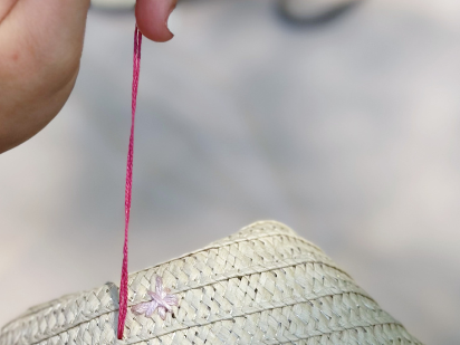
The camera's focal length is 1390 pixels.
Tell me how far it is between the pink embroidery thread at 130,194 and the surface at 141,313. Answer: approximately 4.0 cm
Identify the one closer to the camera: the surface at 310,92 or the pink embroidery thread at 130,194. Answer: the pink embroidery thread at 130,194
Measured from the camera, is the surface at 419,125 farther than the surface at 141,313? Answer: yep
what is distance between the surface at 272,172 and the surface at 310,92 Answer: approximately 7.6 cm
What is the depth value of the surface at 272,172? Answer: approximately 81.8 cm
